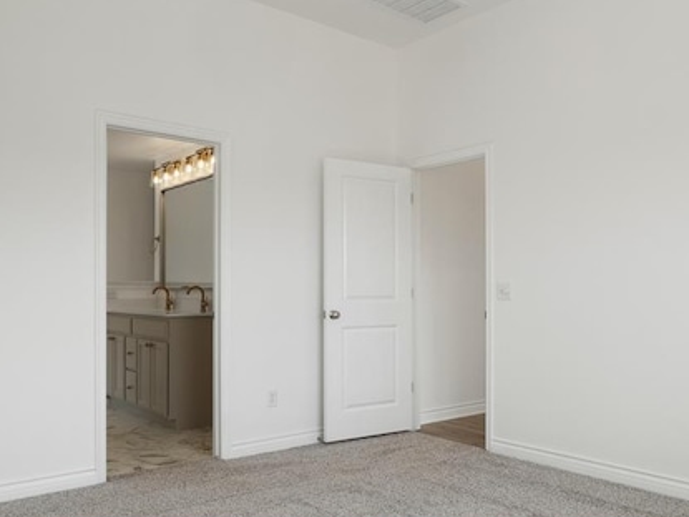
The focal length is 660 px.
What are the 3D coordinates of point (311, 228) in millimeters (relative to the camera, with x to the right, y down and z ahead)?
(-223, -202, 4564)

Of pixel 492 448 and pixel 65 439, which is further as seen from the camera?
pixel 492 448

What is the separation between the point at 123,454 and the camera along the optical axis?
4269mm

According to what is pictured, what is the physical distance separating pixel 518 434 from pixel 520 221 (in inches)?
52.3

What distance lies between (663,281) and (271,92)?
2668 mm

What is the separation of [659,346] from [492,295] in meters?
1.14

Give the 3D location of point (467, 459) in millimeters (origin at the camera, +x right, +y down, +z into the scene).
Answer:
(755, 1232, 3981)

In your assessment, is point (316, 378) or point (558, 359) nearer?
point (558, 359)

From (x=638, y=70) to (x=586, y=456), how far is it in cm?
214

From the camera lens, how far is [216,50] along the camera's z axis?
4.18 m

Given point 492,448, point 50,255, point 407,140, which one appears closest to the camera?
point 50,255

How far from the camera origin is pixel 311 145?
181 inches

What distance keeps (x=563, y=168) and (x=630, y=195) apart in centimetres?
46

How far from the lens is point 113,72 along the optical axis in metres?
3.77

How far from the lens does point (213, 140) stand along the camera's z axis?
4.14 meters

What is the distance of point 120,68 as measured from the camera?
379 cm

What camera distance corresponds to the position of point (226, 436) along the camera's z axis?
13.4 feet

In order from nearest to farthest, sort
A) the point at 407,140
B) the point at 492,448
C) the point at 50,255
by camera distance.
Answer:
the point at 50,255, the point at 492,448, the point at 407,140

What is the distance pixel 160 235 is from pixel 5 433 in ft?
12.7

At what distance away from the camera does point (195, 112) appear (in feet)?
13.3

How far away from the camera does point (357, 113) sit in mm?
4873

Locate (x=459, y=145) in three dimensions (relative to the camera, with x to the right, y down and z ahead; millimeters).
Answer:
(787, -770, 4525)

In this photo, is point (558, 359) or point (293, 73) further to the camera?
point (293, 73)
